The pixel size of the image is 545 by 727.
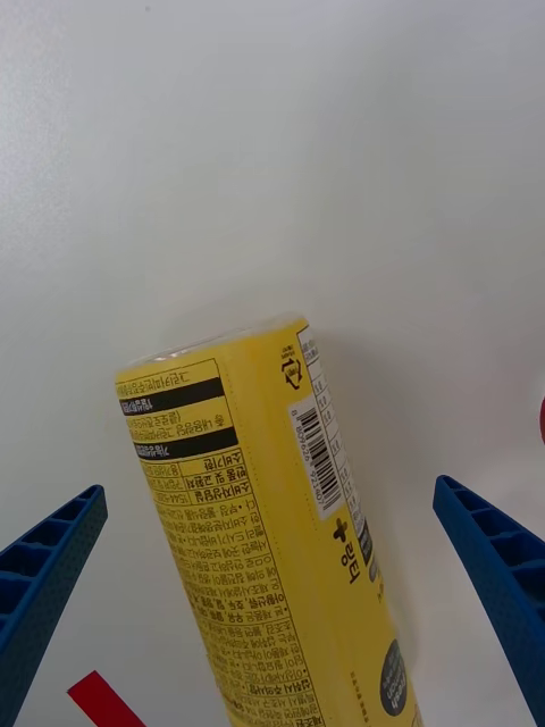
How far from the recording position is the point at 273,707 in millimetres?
123

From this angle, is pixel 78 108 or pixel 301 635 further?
pixel 78 108

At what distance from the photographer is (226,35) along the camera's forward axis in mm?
159

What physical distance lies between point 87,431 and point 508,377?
6.61 inches

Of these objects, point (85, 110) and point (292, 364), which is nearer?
point (292, 364)

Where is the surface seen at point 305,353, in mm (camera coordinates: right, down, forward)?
(10, -3, 126)

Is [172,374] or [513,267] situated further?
[513,267]

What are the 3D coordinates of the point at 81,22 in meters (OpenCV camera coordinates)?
(-0.070, -0.127, 0.163)

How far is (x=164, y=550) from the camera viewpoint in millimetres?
188

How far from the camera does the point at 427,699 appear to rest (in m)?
0.187

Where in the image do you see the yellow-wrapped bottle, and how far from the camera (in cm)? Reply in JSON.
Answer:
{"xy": [273, 534], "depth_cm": 11.7}

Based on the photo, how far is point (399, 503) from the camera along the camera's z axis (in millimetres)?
177

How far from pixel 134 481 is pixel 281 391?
0.099 metres

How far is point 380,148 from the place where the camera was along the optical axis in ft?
0.524

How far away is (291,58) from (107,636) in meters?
0.248

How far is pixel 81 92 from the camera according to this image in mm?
167

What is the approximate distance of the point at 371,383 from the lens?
0.172 metres

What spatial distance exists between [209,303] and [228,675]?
4.85 inches
